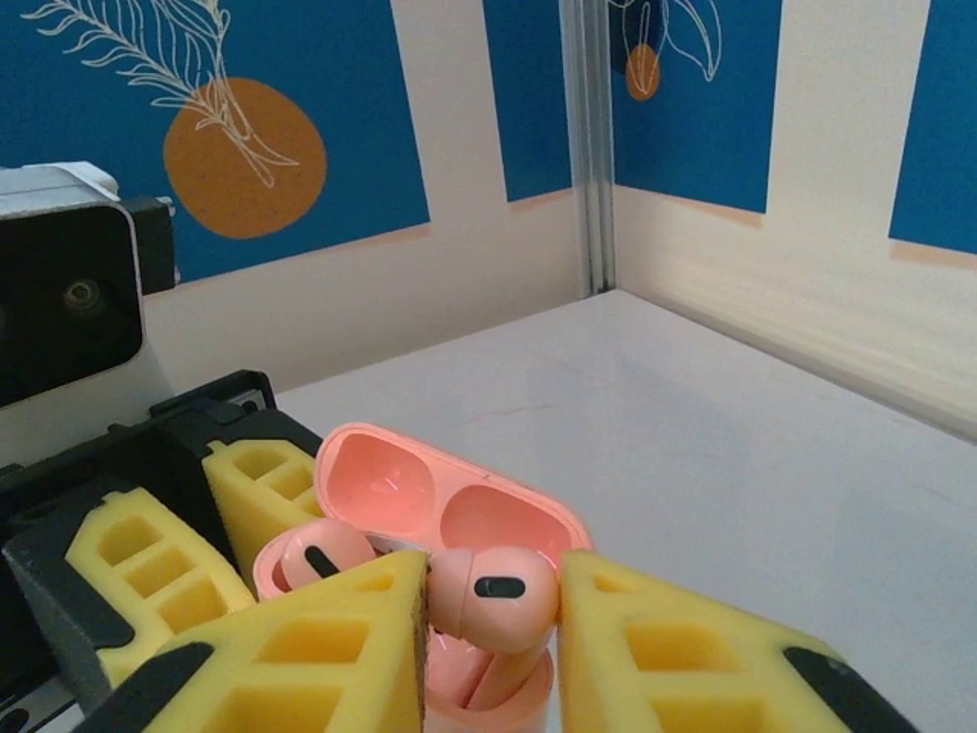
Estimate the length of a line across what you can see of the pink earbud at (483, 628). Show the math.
Actual size ≈ 1.7 cm
Edge pixels: (437, 629), (552, 627)
Size in the image = √((552 - 437)² + (629 - 627)²) = 115 px
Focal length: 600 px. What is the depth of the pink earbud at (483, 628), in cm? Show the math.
Depth = focal length · actual size / size in the image = 600 · 1.7 / 115 = 8.9 cm
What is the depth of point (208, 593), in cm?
11.2
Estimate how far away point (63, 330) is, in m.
0.13
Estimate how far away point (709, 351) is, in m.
0.62
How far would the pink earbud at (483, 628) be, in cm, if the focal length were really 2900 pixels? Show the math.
Depth = focal length · actual size / size in the image = 2900 · 1.7 / 115 = 42.9 cm
